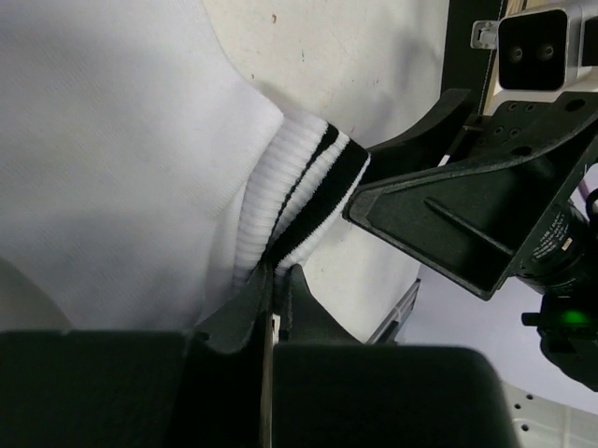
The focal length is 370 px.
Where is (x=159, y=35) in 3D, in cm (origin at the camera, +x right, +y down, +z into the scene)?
(-3.5, -4.8, 9.1)

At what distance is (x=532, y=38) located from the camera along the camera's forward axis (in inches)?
7.85

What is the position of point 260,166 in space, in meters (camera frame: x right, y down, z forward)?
(-0.013, -0.021, 0.131)

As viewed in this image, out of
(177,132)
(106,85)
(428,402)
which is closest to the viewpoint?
(428,402)

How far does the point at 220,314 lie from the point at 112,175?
0.044m

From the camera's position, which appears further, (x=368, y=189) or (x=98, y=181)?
(x=368, y=189)

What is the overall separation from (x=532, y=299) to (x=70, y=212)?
0.768 m

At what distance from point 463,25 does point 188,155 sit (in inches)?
13.66

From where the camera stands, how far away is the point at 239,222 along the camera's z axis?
0.444ft

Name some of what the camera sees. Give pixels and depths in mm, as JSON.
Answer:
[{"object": "white sock", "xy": [112, 140], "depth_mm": 88}]

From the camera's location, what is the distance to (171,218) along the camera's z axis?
0.111 m

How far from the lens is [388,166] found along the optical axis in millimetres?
199

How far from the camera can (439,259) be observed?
16.4cm

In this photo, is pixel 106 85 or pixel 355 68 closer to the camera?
pixel 106 85

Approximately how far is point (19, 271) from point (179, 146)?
5.0cm

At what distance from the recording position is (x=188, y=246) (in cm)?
12.1

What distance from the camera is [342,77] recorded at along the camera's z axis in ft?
0.637

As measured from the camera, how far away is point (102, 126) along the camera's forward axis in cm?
8.5
